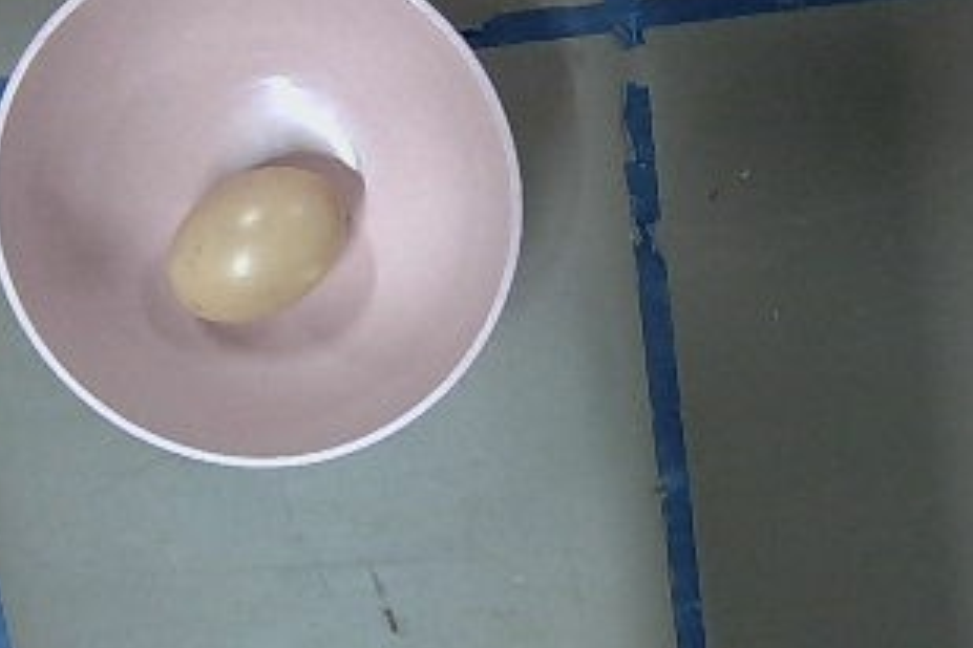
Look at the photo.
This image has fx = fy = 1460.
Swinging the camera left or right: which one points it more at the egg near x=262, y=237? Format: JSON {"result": "left"}
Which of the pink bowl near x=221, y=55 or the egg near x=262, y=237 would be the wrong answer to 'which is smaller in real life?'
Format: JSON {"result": "the pink bowl"}
